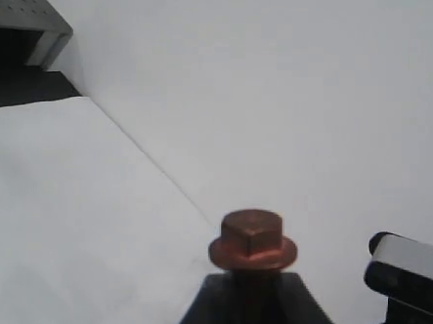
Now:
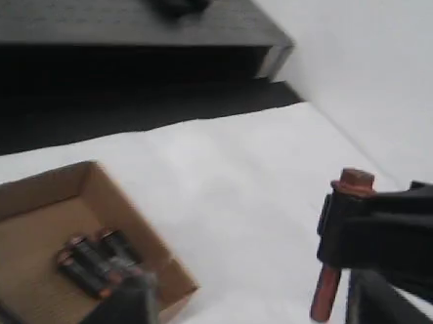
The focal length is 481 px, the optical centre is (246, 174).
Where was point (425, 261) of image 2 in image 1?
moved
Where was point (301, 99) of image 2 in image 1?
[78, 92]
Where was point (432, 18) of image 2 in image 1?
[206, 26]
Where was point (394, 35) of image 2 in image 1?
[172, 38]
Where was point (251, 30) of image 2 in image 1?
[18, 12]
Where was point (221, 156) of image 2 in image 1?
out of view
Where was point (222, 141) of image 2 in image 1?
out of view
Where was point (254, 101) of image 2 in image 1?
[21, 92]
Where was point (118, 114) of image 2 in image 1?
out of view
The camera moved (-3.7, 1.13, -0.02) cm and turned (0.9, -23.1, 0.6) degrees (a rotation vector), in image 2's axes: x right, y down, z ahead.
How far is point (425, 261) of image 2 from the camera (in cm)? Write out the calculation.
Match in image 1: it moved, so can't triangulate
Estimated depth ~ 19.9 cm
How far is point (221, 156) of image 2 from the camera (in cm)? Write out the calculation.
Match in image 1: out of view, so can't triangulate
Estimated depth ~ 60.9 cm
